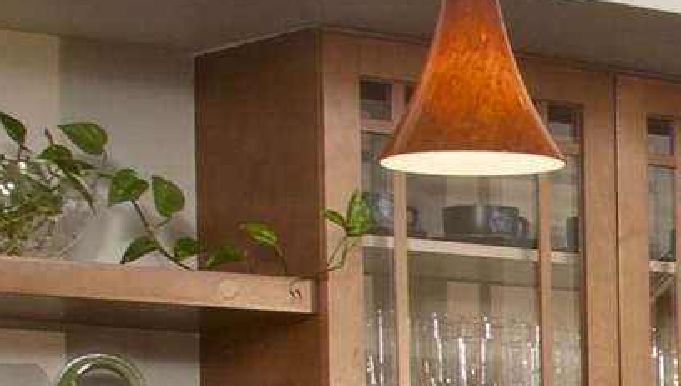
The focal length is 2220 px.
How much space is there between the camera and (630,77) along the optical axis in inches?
135

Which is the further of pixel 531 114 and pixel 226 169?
pixel 226 169

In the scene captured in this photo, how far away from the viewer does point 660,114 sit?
3475 millimetres

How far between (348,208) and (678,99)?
0.71 meters

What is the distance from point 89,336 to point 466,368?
1.79 feet

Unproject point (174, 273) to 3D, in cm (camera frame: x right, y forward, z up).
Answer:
(-22, 292, -11)

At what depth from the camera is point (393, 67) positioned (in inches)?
125

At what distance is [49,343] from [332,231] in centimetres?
44

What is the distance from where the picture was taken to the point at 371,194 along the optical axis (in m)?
3.11

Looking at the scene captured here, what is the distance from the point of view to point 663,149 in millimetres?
3486

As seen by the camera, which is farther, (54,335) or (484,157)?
(54,335)

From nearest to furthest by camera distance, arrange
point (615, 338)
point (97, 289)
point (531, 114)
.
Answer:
point (531, 114), point (97, 289), point (615, 338)

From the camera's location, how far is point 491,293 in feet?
10.7

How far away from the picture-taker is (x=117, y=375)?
3185 millimetres

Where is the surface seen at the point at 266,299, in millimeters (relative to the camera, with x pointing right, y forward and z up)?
(-100, 2988, -144)

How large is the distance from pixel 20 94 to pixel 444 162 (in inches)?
43.2

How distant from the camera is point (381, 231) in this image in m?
3.12

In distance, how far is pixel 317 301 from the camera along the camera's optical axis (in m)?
3.04

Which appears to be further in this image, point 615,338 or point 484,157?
point 615,338

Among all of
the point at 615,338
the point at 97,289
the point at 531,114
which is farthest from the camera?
the point at 615,338

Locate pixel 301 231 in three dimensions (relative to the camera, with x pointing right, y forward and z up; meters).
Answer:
(-0.05, 3.08, -0.05)

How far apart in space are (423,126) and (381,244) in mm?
1049

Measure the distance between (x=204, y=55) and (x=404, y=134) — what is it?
122 cm
